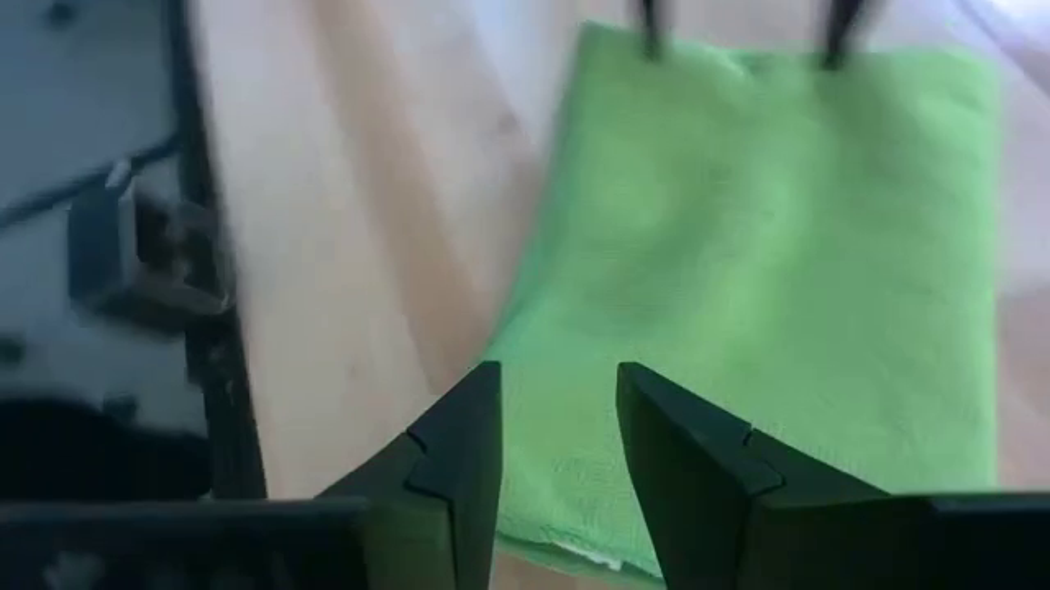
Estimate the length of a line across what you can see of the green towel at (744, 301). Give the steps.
True size ≈ 15.7 cm
Opposite edges: (511, 301), (993, 303)
Size in the image = √((993 − 511)² + (303 − 301)²) = 482 px
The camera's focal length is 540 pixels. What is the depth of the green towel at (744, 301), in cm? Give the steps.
Distance from the camera = focal length × true size ÷ size in the image = 540 × 15.7 ÷ 482 = 17.6 cm
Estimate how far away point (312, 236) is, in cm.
23.0
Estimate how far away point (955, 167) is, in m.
0.18
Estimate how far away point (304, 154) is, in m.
0.25
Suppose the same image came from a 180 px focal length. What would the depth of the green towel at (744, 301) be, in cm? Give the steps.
Distance from the camera = focal length × true size ÷ size in the image = 180 × 15.7 ÷ 482 = 5.9 cm
